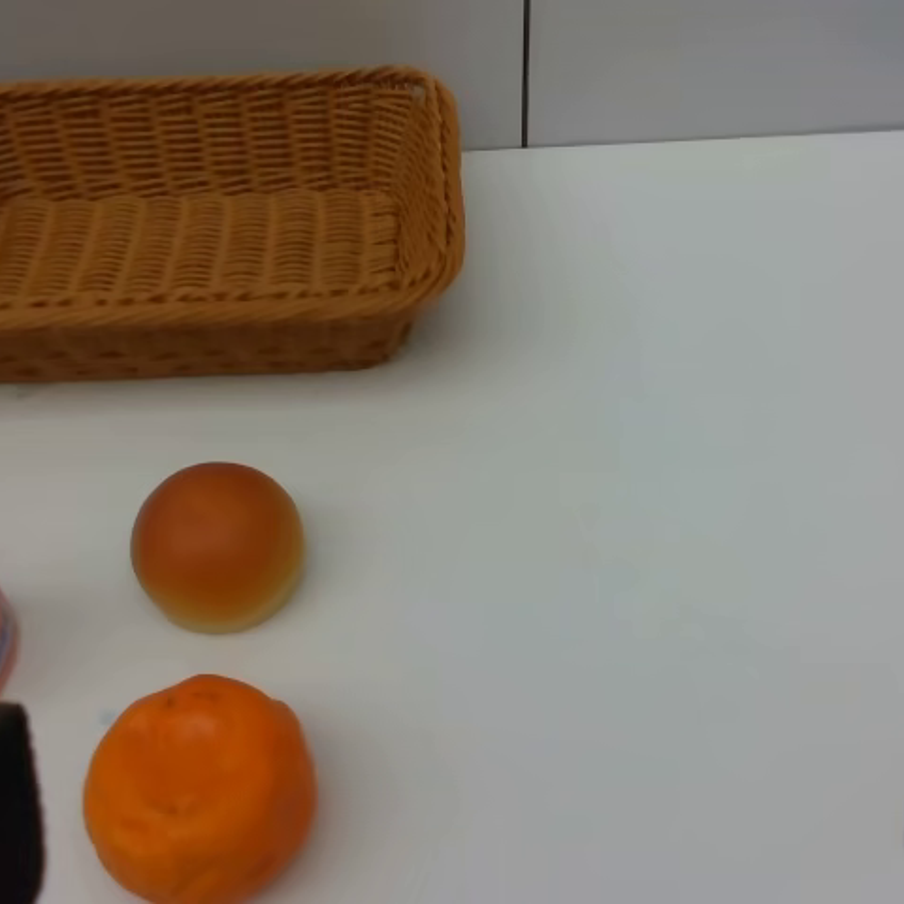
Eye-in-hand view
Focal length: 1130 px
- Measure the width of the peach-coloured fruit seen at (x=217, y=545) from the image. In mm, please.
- 65 mm
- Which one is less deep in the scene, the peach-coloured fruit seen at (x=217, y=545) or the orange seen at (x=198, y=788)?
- The orange
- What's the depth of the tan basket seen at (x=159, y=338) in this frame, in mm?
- 507 mm
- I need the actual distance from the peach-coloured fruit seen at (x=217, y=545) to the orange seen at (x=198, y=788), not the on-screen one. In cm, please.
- 10.1 cm
